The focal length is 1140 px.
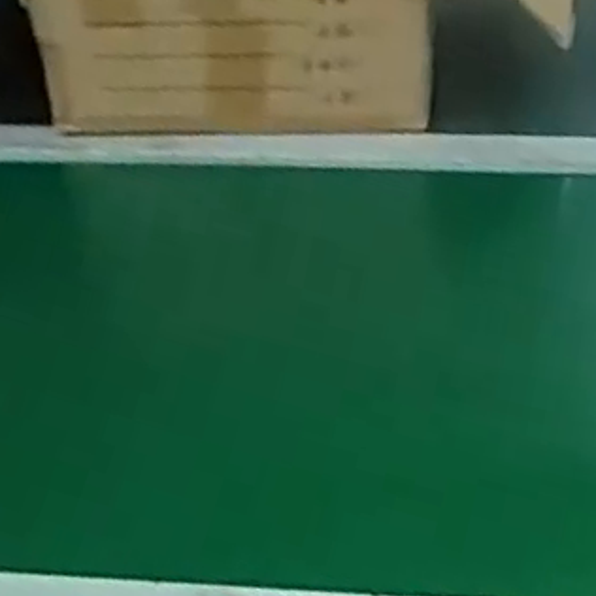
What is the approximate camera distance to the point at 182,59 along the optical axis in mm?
867

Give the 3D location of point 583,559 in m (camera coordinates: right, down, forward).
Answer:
(0.291, 0.266, 1.153)

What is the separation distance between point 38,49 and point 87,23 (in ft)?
0.177

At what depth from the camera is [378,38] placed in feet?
2.677

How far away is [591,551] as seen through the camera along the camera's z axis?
1.155 metres

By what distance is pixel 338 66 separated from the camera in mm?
830

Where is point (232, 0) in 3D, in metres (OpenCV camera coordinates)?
(-0.048, -0.219, 0.834)

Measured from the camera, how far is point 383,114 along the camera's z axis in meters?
0.846

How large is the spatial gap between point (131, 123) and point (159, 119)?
0.86 inches

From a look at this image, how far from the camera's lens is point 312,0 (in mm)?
800

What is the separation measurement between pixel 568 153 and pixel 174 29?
12.07 inches

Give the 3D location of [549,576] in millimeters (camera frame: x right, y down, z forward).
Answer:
(255, 281, 1151)

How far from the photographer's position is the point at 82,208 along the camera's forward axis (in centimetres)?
101.4

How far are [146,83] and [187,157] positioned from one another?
0.104m

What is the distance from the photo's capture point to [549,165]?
82.0 centimetres

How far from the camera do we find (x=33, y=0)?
2.757 ft

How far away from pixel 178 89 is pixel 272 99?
8.5cm
